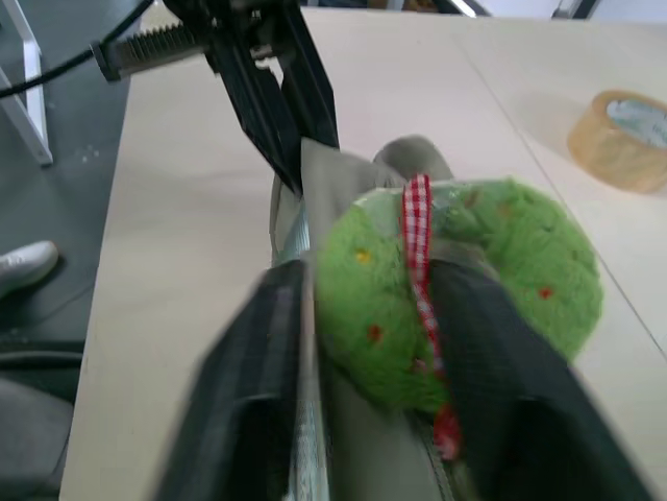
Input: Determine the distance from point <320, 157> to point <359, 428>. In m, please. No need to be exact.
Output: About 0.08 m.
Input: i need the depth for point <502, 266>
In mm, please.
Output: Its depth is about 103 mm.
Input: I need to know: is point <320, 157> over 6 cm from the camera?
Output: yep
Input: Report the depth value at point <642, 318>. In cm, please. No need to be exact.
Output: Depth: 31 cm.
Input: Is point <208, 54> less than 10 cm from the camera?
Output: nope
